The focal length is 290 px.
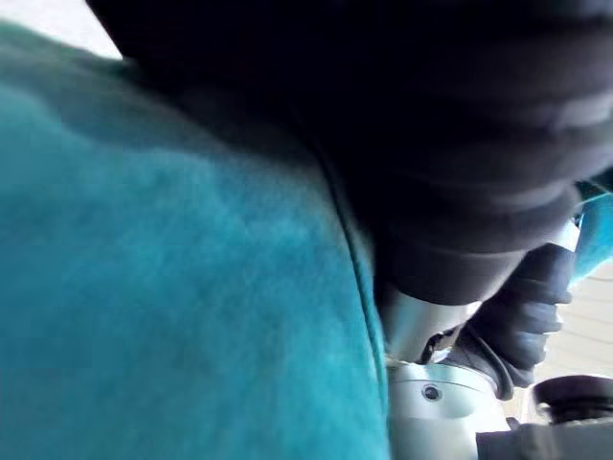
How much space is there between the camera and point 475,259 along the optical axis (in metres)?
0.074

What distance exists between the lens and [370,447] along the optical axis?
0.197 feet

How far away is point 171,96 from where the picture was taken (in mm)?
75

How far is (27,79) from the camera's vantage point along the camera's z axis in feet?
0.194

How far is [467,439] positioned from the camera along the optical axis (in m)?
0.101

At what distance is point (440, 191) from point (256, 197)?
0.136ft

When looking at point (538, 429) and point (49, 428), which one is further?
point (538, 429)

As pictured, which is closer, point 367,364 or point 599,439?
point 367,364

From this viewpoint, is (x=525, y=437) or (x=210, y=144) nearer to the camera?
(x=210, y=144)

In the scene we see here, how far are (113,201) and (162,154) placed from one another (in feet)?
0.046

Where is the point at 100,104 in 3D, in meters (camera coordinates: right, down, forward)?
(-0.048, -0.030, 0.065)

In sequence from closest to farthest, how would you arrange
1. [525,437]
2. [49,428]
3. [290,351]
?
[49,428]
[290,351]
[525,437]

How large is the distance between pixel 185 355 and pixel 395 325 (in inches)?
2.29

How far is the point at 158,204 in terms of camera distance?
5.7cm

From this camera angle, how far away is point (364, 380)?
0.065 metres

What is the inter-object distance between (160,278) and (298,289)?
0.087ft

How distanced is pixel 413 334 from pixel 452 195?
4.5 centimetres

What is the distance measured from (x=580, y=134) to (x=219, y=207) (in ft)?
0.228

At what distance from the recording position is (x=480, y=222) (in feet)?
0.208

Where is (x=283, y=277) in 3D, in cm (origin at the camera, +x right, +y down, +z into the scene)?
(-0.7, 0.8, 6.2)

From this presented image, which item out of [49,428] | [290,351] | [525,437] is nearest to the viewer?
[49,428]

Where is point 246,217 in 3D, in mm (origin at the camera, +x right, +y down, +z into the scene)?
(-15, -5, 64)

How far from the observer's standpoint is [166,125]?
0.221 feet
